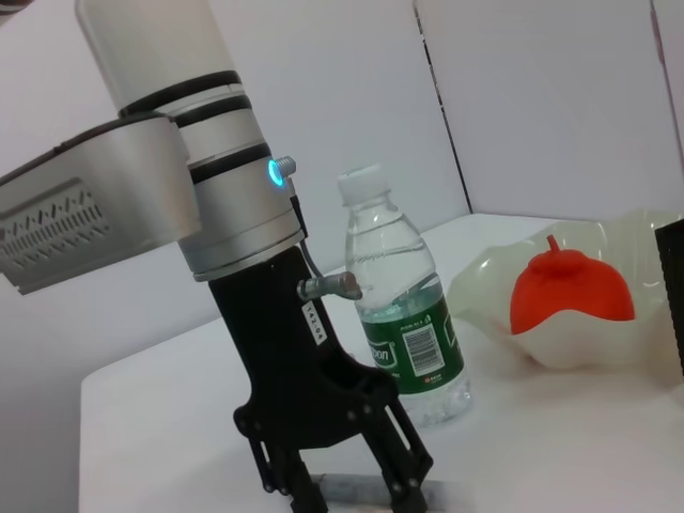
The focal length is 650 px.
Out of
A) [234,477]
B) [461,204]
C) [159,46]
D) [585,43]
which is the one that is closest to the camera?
[159,46]

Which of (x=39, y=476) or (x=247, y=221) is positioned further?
(x=39, y=476)

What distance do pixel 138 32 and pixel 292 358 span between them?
15.5cm

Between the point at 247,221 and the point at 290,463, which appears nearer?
the point at 247,221

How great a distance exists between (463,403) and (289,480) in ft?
0.47

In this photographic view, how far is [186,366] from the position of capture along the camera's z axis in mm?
727

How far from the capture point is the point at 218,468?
478 mm

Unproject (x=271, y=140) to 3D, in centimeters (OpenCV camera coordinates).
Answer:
(-10.7, -16.2, 89.5)

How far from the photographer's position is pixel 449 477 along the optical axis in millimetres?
379

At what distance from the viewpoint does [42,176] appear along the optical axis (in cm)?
24.2

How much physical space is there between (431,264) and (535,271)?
9.6 cm

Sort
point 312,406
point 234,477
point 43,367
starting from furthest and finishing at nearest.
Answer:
point 43,367 → point 234,477 → point 312,406

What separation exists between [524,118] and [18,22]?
2.024ft

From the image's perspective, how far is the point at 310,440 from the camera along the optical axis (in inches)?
12.32

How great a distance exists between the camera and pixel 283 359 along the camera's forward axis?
30.5 centimetres

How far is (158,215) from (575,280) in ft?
1.06

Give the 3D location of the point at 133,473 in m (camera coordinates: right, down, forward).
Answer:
(-0.170, 0.170, 0.513)

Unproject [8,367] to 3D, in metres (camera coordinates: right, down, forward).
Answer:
(-0.417, 0.134, 0.800)

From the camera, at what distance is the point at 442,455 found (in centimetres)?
40.2

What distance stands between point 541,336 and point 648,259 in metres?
0.18

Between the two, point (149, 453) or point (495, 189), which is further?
point (495, 189)

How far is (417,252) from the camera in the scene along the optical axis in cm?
41.9

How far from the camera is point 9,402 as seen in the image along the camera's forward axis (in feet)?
2.64
